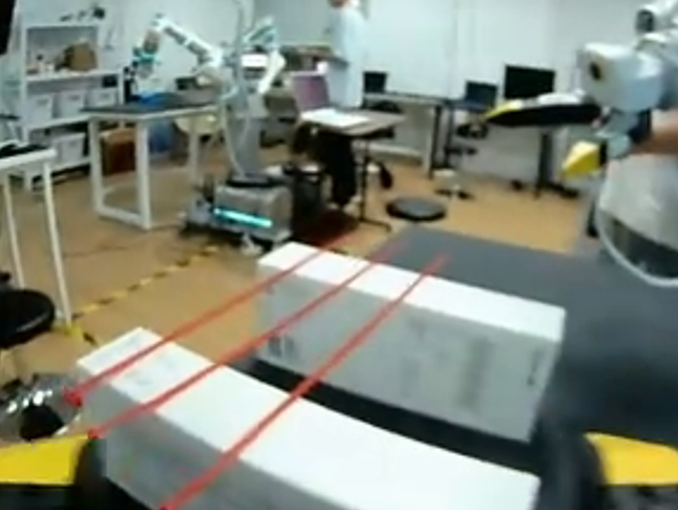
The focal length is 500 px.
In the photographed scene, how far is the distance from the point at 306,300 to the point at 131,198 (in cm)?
362.6

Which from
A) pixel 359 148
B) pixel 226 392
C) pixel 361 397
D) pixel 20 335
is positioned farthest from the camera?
pixel 359 148

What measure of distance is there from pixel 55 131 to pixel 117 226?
172.5 centimetres

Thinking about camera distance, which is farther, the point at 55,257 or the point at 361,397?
the point at 55,257

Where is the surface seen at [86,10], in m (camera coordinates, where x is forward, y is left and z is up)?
(4.094, 2.518, 2.381)

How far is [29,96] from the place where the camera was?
3690 mm

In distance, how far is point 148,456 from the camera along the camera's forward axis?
279 mm

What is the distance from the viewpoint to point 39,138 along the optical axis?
386.5cm

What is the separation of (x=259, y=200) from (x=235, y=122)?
57.0cm

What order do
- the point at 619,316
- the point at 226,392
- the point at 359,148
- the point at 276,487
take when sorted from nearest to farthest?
1. the point at 276,487
2. the point at 226,392
3. the point at 619,316
4. the point at 359,148

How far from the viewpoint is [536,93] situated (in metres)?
4.202

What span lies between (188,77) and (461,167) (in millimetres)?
3217

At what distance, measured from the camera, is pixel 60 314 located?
1958 mm

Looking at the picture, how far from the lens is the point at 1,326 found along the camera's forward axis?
1.226 meters

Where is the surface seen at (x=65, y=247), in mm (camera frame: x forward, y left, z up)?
(2701, 1641, 25)

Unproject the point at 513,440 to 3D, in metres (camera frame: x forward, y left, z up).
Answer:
(0.409, -0.154, -0.167)

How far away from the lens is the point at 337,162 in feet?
11.390

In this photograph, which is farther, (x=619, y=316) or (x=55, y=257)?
(x=55, y=257)

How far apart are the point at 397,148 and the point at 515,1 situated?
2069mm

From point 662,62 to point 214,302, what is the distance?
2.085 m

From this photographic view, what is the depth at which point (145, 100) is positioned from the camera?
3202 millimetres

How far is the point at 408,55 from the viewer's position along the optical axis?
5.361 meters

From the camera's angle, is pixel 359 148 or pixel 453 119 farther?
pixel 453 119
